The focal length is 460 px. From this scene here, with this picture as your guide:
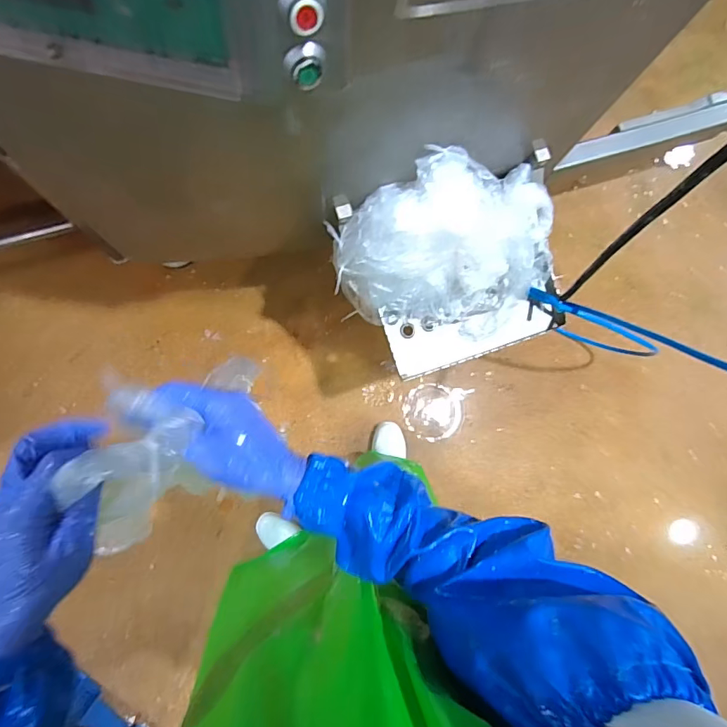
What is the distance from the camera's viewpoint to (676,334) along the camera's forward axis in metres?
1.62

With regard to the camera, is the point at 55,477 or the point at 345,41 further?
the point at 345,41

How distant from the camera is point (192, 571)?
129.6 centimetres

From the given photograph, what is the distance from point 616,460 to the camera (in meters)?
1.48

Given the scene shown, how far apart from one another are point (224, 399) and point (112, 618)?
121.1 centimetres

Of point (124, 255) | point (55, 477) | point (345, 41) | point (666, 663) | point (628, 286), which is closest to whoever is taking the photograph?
point (666, 663)

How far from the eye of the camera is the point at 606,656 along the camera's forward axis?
0.813 feet

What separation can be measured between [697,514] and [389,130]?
5.241 feet

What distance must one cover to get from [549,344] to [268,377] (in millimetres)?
924

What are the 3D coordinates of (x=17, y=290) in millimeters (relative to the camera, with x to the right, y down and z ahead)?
(-962, -199, 1319)

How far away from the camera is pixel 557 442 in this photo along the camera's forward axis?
1484mm

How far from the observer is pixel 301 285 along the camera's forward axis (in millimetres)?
1390

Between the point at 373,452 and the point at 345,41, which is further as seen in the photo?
the point at 373,452

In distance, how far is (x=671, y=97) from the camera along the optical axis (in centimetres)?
178.9

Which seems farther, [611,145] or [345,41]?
[611,145]

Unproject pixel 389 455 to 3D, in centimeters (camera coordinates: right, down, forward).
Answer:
(7.6, 27.3, 134.8)

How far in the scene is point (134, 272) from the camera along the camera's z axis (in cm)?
135.8

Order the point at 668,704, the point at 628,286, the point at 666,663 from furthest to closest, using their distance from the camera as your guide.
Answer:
the point at 628,286 > the point at 666,663 > the point at 668,704

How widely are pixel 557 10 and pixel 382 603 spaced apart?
2.895ft

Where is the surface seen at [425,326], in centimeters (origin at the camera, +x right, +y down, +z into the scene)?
(13.6, -8.0, 102.0)

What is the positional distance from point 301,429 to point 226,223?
0.63m

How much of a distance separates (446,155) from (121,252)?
0.97 m

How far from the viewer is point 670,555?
150.2cm
